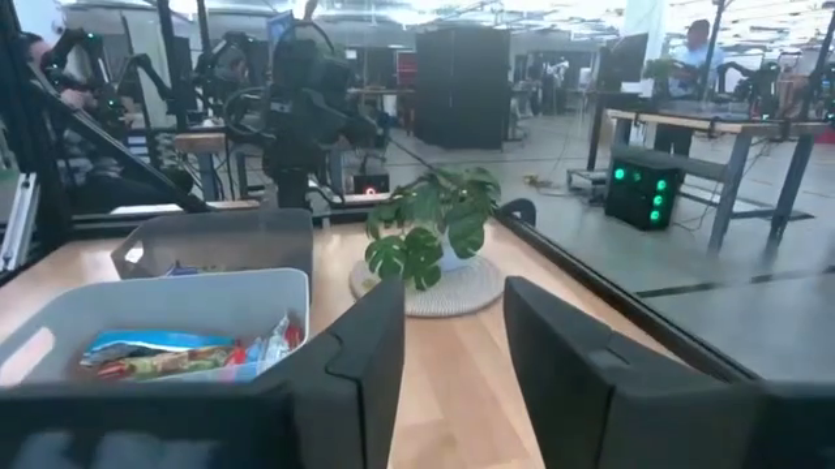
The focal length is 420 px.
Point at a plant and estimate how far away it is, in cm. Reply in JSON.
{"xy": [436, 207], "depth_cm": 50.4}
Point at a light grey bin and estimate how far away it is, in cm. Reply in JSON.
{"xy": [232, 305], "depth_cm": 38.3}
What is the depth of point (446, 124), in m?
4.647
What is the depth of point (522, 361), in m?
0.093
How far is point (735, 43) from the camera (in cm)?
344.5
